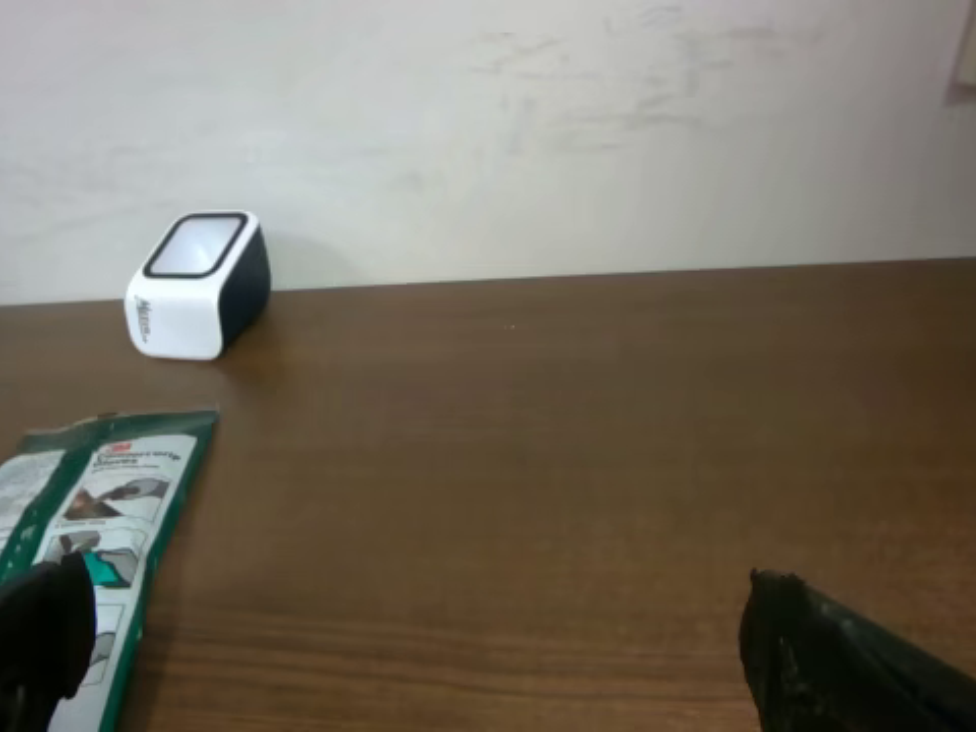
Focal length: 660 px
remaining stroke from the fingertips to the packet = 0.232m
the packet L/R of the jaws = Left
